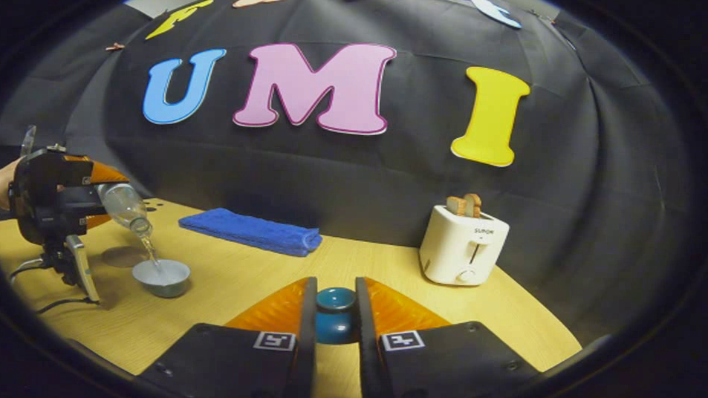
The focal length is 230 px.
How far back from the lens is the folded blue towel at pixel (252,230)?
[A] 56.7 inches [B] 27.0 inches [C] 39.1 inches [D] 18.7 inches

[D]

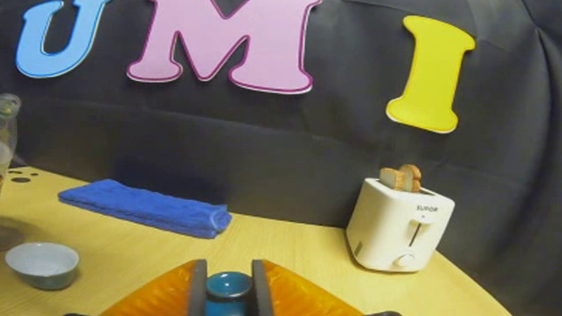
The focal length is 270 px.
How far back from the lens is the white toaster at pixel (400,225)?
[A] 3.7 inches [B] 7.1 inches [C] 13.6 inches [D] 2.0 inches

[C]

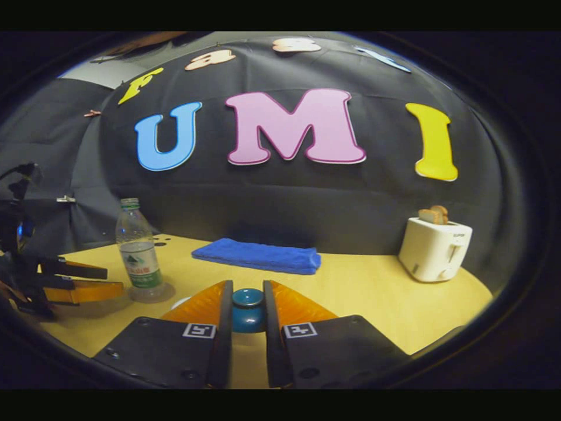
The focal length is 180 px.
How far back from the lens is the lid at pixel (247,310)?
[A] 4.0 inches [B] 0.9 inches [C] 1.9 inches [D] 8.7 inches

[A]

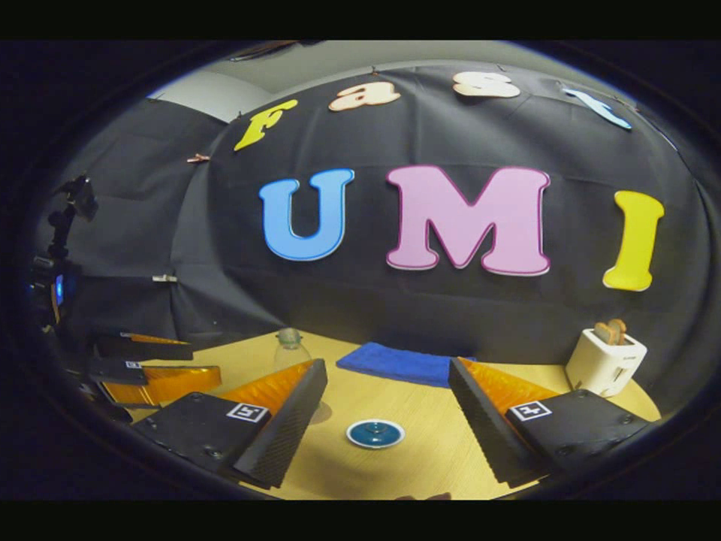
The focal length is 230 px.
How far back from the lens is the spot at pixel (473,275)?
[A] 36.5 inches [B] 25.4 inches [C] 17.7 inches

[C]

